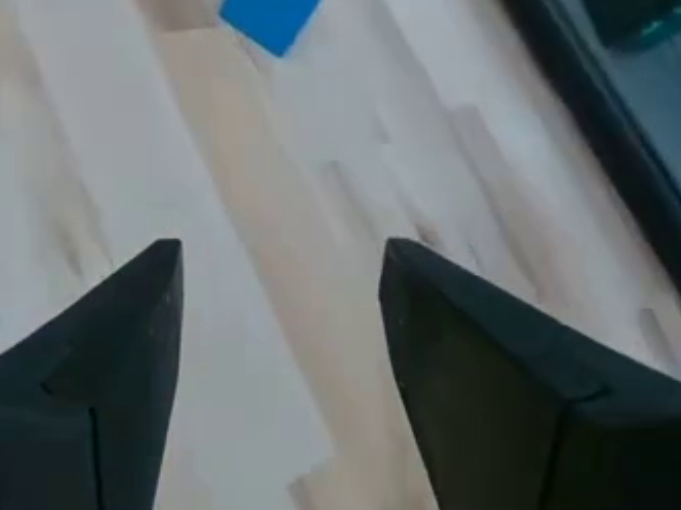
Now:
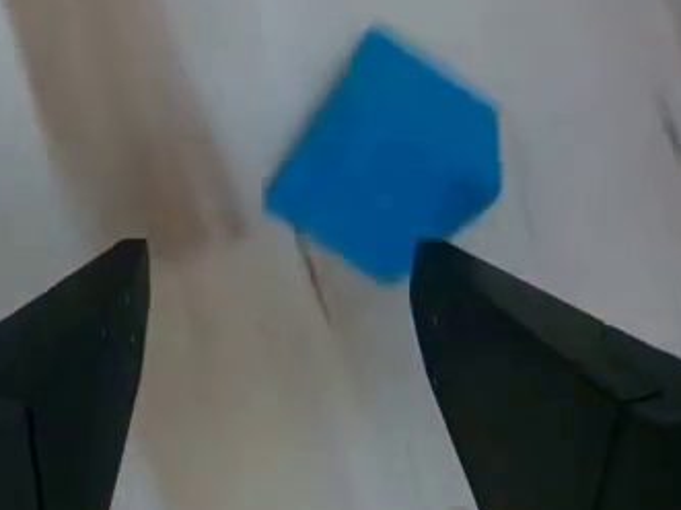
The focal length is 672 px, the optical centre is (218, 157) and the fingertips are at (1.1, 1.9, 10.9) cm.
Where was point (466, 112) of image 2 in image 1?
out of view
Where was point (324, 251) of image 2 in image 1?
[249, 40]
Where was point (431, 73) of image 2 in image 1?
out of view
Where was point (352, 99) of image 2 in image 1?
out of view
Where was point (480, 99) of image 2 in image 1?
out of view
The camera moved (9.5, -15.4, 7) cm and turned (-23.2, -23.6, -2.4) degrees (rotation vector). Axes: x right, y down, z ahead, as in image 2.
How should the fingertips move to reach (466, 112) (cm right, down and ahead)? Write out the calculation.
Match in image 1: out of view, so can't triangulate
Estimated depth ≈ 10.7 cm
Right of the camera = (x - centre x) · depth / focal length = (466 - 218) · 10.7 / 672 = 3.9 cm
Down from the camera = (y - centre y) · depth / focal length = (112 - 157) · 10.7 / 672 = -0.7 cm
Offset = (right, down, depth) - fingertips = (3.9, -0.7, 10.7) - (1.1, 1.9, 10.9) = (2.8, -2.6, -0.2) cm
Between the fingers? no
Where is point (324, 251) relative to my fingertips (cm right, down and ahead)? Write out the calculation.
Match in image 1: (249, 40)
Lens distortion: small
Corrected for the turn = (249, 40) rotated by (23.2, 23.6, 2.4) degrees = (604, -315)
Disparity in y = -315 - 251 = -566 px
Pixels from centre = -315 - 157 = -472 px
Depth = (focal length · move down - pixels from centre · move ahead) / disparity = (672 · (-15.4) - (-472) · 7) / (-566) = (-10348.8 - (-3304)) / (-566) = -7044.8 / (-566) = 12.4 cm
Right of the camera = (x - centre x) · depth / focal length = (324 - 218) · 12.4 / 672 = 2.0 cm
Down from the camera = (y - centre y) · depth / focal length = (251 - 157) · 12.4 / 672 = 1.7 cm
Offset = (right, down, depth) - fingertips = (2.0, 1.7, 12.4) - (1.1, 1.9, 10.9) = (0.9, -0.2, 1.5) cm
Between the fingers? maybe
